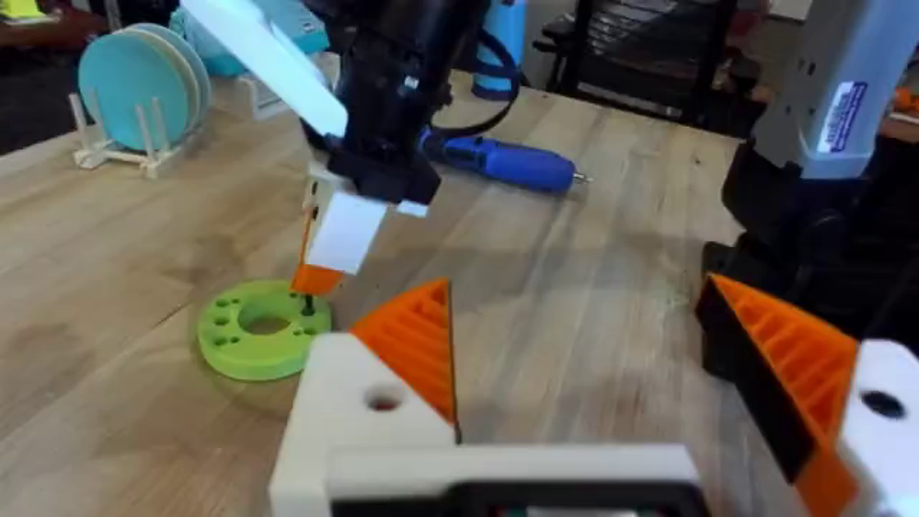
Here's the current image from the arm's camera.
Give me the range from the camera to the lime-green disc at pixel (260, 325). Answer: 38.9 centimetres
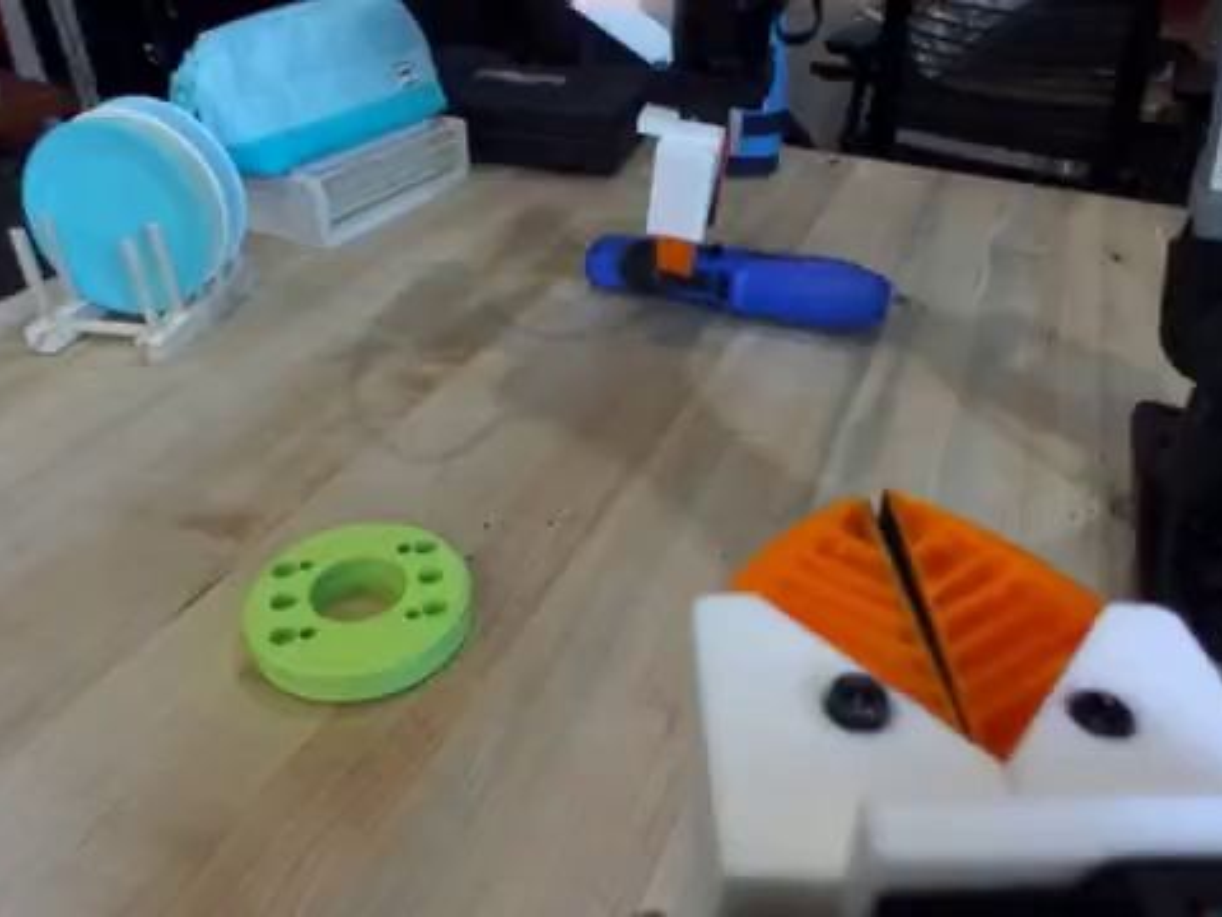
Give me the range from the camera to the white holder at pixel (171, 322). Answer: 56.7 centimetres
